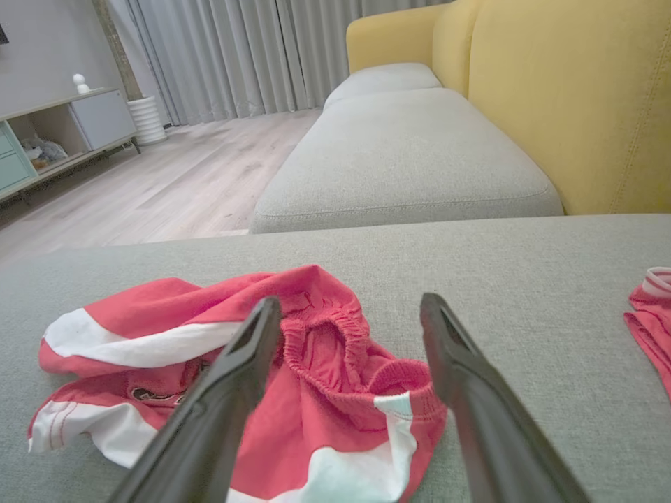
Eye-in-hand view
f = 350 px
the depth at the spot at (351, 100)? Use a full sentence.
The distance from the camera to the spot at (351, 100) comes out to 1.37 m.
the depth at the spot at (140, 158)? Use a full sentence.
The distance from the camera to the spot at (140, 158) comes out to 2.79 m.
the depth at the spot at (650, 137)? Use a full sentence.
The distance from the camera to the spot at (650, 137) comes out to 0.44 m.
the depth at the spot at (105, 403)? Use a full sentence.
The distance from the camera to the spot at (105, 403) comes out to 0.21 m.
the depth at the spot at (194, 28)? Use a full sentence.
The distance from the camera to the spot at (194, 28) comes out to 3.36 m.
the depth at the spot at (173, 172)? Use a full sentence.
The distance from the camera to the spot at (173, 172) comes out to 2.25 m.
